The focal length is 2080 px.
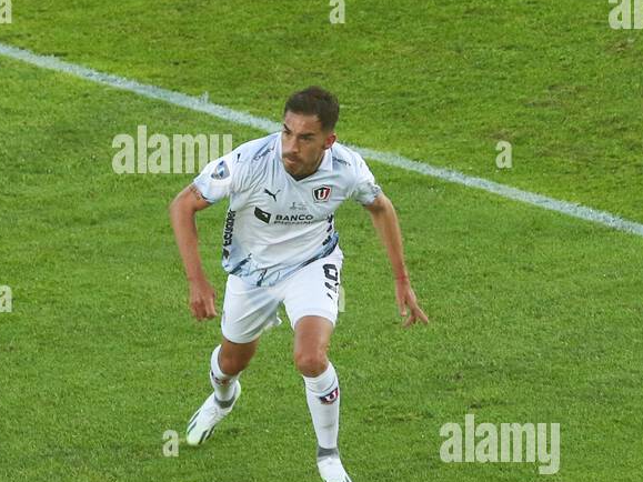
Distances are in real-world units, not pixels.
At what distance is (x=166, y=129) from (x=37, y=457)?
4.34 meters

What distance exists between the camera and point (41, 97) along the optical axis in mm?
13934

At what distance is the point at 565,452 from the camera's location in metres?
9.63

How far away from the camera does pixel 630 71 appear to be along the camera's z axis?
565 inches

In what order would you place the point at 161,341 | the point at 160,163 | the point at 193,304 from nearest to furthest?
the point at 193,304 < the point at 161,341 < the point at 160,163

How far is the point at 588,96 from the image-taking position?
46.0ft

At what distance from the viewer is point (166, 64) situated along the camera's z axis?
1456 centimetres

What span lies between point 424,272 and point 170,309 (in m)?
1.47

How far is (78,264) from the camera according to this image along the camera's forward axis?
38.1ft

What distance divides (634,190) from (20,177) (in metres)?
3.74

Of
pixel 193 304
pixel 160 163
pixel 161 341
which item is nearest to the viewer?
pixel 193 304

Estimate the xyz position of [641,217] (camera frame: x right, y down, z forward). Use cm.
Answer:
(186, -14, 1231)

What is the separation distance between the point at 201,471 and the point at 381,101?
5.05 metres

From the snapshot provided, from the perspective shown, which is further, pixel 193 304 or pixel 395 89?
pixel 395 89

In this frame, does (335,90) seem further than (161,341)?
Yes

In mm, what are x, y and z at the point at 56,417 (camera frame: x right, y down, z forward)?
(-1268, 843, 9918)

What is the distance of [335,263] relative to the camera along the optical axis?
9.55 metres

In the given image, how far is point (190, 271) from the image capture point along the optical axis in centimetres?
881

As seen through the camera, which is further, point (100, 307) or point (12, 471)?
point (100, 307)

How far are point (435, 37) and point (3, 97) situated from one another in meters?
3.15

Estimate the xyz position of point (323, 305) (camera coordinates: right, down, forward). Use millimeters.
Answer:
(9, 289, 9296)

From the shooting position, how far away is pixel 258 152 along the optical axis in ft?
30.3

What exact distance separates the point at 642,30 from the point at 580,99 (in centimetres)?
125
